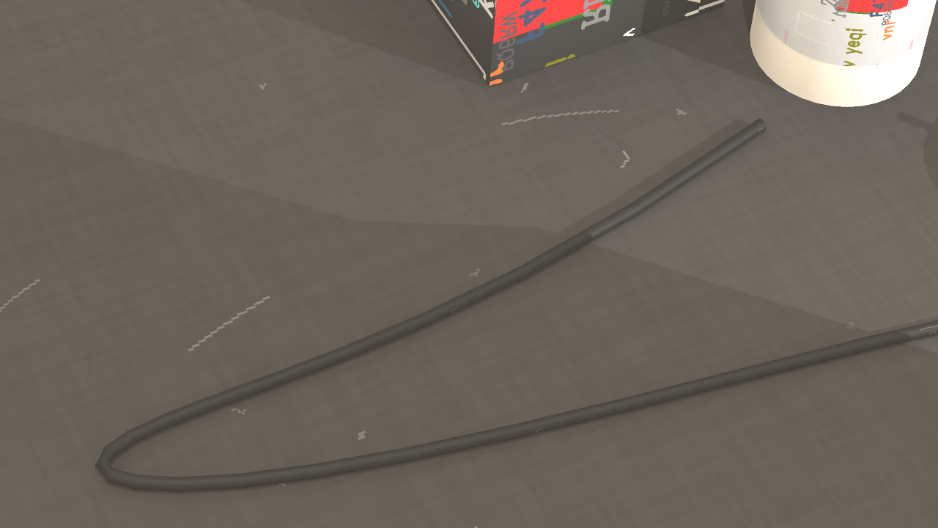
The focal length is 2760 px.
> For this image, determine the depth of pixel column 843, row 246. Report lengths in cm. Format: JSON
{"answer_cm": 68.5}
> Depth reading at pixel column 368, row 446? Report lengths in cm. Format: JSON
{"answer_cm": 63.8}
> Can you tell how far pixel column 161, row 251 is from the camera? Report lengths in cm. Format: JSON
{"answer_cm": 67.3}
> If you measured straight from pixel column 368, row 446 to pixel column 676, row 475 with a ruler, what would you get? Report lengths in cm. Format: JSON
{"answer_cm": 7.1}
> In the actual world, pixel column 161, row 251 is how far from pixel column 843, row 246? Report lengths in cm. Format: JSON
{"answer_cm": 16.8}
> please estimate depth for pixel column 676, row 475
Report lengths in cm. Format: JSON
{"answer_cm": 63.7}
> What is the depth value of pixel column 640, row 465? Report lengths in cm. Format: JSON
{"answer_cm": 63.9}
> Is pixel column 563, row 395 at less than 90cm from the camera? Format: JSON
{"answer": true}
